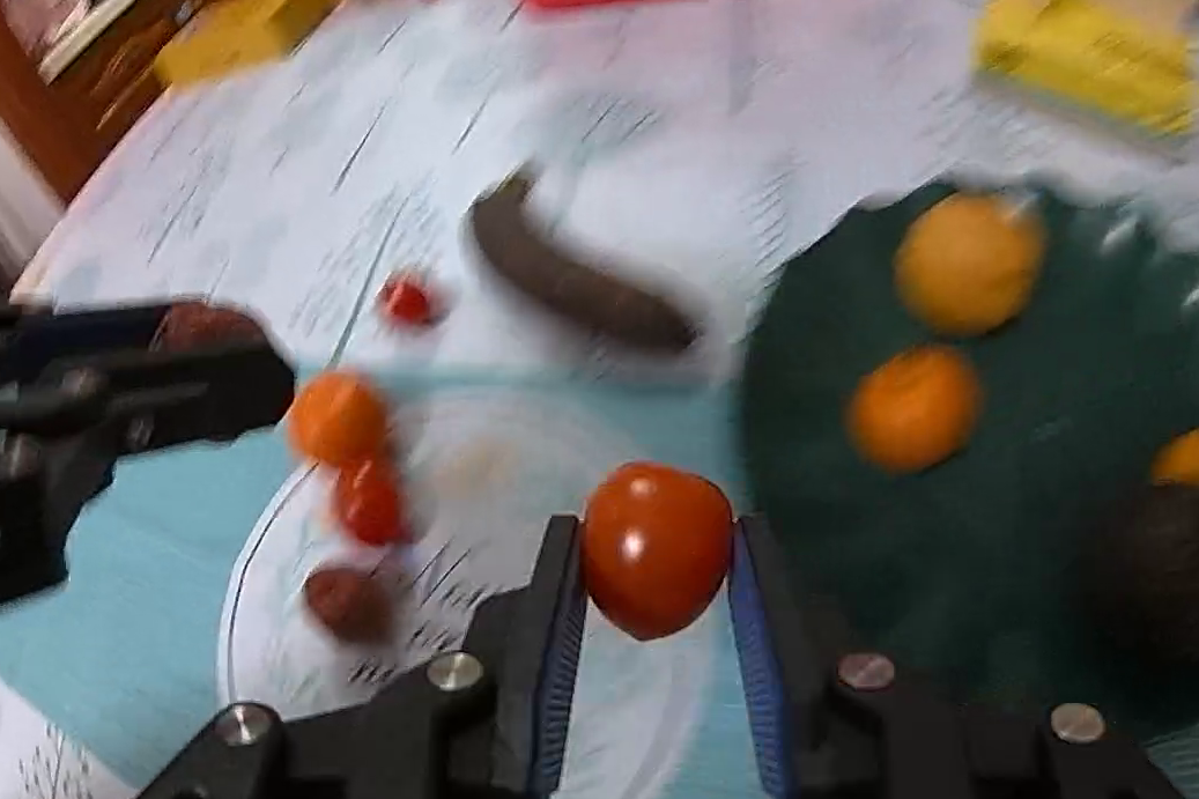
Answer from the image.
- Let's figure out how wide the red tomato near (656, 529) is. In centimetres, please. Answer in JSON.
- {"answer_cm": 2.4}
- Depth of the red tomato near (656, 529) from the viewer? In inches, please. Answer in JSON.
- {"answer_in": 4.1}
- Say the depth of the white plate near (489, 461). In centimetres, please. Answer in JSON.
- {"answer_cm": 26.9}
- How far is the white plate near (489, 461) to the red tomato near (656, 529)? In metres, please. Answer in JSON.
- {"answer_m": 0.177}
